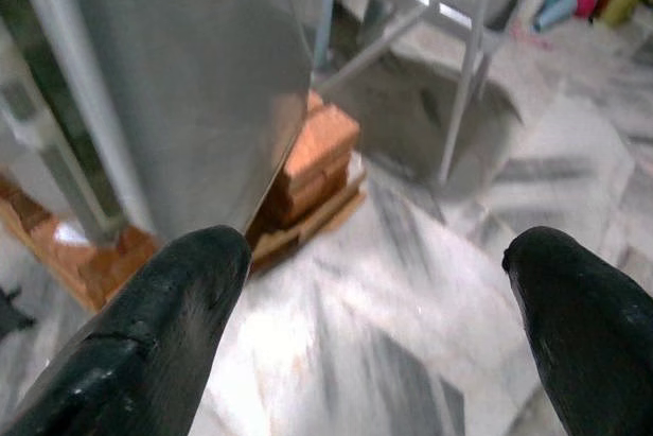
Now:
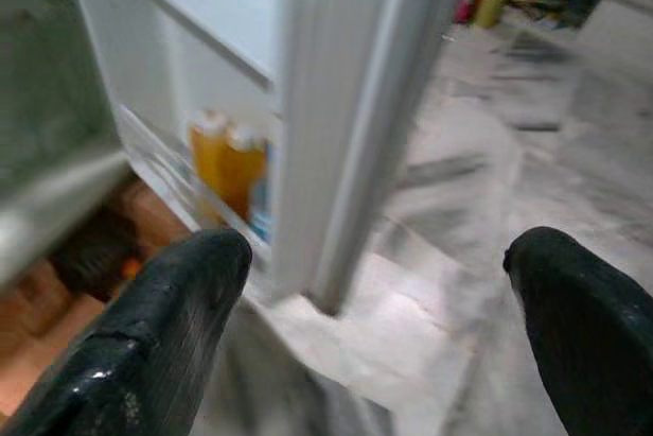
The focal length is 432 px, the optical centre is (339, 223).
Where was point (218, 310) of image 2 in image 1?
on the gripper
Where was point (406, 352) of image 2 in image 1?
[484, 342]
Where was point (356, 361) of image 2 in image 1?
[434, 339]
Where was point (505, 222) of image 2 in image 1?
[605, 233]
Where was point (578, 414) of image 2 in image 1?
on the gripper
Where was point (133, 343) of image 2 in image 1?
on the gripper
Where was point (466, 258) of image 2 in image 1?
hidden
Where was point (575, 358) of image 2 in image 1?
on the gripper
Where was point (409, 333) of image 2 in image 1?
[490, 324]
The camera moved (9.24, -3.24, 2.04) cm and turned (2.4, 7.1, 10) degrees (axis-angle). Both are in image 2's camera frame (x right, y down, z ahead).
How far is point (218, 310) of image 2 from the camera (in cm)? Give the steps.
Same point in image 1: it moves with the camera, so can't triangulate
Depth by eye ≈ 8.6 cm
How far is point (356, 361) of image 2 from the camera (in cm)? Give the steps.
Same point in image 1: (434, 339)
Lens distortion: small
Without the rotation = (434, 339) rotated by (-2.4, -7.1, -10) degrees = (400, 342)
Shift in x = 400 - 356 = 44 px
Pixels from centre = 400 - 339 = 61 px
Depth = (focal length · move right - pixels from centre · move ahead) / shift = (432 · 9.24 - 61 · 2.04) / 44 = (3991.68 - 124.44) / 44 = 3867.24 / 44 = 87.9 cm
